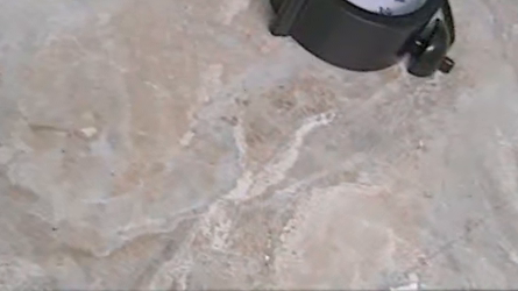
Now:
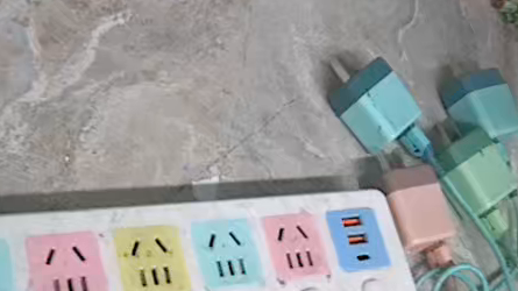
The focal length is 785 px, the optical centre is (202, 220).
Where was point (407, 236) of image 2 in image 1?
out of view
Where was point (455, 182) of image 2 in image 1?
out of view
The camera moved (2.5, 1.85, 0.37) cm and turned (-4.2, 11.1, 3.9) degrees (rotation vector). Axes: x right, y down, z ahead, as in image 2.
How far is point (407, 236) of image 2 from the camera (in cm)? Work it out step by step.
Match in image 1: out of view, so can't triangulate
Depth by eye ~ 45.7 cm
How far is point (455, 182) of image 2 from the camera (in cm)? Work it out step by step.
Match in image 1: out of view, so can't triangulate
Depth by eye ~ 50.3 cm
